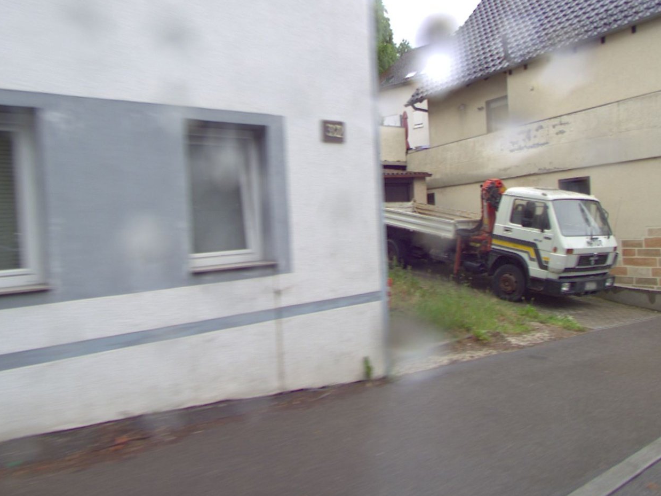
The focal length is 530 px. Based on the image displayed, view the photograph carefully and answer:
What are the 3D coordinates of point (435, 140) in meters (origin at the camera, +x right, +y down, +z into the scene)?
(3.85, -3.87, 20.14)

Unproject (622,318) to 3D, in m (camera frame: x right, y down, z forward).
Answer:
(5.25, 1.22, 10.05)

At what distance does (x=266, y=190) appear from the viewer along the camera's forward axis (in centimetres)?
495

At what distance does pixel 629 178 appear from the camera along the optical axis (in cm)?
1333

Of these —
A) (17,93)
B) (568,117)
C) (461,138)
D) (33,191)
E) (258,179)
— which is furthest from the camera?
(461,138)

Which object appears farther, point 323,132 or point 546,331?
point 546,331

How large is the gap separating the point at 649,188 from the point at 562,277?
10.8 ft

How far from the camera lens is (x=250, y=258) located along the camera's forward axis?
16.3ft

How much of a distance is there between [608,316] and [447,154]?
9.02 metres

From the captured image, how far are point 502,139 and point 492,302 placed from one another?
7.45 meters

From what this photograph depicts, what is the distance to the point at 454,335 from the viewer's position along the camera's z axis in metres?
7.54

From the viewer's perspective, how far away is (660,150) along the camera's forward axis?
12.6 meters

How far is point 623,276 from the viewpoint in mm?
13557

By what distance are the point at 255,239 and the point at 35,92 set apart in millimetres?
2229

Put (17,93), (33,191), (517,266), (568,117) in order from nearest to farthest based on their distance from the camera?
(17,93), (33,191), (517,266), (568,117)

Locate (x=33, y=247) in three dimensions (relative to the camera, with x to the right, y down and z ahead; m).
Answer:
(-2.19, 0.00, 3.74)

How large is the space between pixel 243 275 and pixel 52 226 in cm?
163

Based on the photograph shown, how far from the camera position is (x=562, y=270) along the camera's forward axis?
10.6 m

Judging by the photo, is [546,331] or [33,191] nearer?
[33,191]

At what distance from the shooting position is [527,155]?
15405 mm

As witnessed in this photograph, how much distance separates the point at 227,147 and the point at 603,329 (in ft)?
22.7

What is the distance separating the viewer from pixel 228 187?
5.15m

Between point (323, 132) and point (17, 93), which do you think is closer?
point (17, 93)
